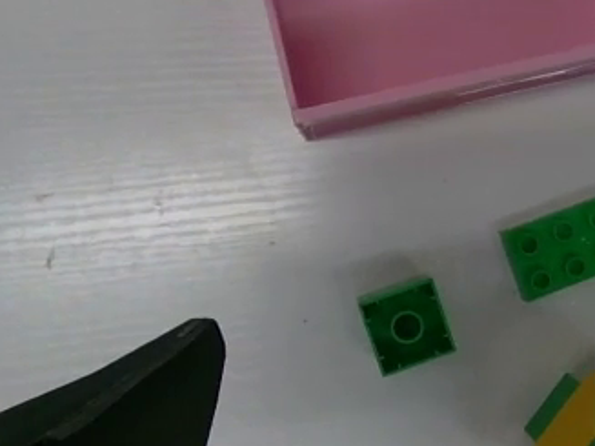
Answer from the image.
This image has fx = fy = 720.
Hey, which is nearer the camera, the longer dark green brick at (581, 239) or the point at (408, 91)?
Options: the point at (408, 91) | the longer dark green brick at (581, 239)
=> the point at (408, 91)
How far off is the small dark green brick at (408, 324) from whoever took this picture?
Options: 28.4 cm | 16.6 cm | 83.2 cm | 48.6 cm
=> 28.4 cm
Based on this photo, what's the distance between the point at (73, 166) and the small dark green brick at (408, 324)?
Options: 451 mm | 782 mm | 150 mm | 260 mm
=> 150 mm
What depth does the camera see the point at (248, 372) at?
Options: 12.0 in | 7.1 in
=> 12.0 in
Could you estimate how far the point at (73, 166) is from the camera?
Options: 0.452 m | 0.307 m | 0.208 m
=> 0.307 m
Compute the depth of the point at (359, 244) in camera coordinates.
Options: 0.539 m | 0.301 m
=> 0.301 m
